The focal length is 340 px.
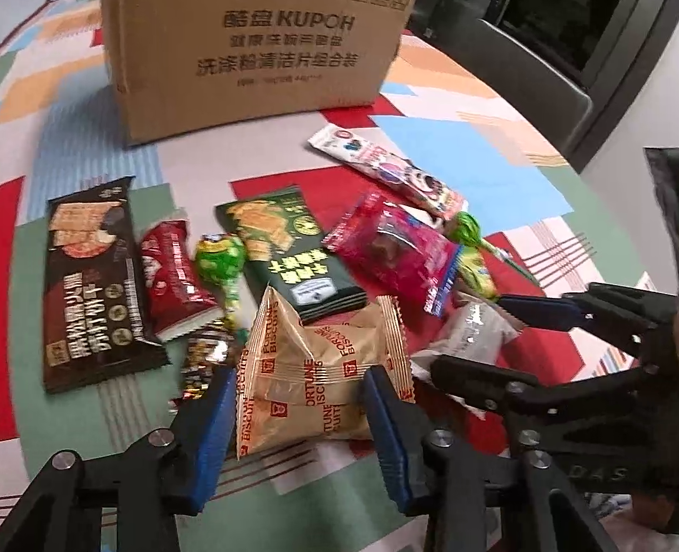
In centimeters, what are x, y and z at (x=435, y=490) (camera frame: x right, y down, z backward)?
(2.3, 4.7, -6.3)

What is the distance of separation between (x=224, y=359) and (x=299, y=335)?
0.036m

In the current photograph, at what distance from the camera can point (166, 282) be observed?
137mm

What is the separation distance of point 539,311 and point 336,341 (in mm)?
128

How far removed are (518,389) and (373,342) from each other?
0.062 metres

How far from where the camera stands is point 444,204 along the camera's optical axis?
0.792ft

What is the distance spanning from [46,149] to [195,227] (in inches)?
6.47

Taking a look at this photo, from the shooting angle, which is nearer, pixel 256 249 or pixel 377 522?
pixel 377 522

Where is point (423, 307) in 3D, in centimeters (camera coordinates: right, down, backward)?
(4.4, 1.6, -17.6)

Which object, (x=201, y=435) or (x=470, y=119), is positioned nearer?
(x=201, y=435)

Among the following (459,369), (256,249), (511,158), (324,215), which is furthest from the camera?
(511,158)

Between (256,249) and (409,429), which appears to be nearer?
(409,429)

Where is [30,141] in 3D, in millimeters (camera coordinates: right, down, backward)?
(-254, -119, -182)

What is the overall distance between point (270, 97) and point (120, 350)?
21.2 cm

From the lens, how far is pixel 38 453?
0.090m

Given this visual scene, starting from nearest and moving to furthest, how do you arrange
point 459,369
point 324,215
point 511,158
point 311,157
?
point 459,369 → point 324,215 → point 311,157 → point 511,158

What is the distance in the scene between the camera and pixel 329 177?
0.771 feet

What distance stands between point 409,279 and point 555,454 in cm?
11.7

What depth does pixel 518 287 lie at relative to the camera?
0.228m

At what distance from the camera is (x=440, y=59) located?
53.2cm

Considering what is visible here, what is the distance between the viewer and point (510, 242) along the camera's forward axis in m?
0.257

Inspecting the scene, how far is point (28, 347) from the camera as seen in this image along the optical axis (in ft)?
0.372

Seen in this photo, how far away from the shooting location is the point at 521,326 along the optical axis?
0.587ft
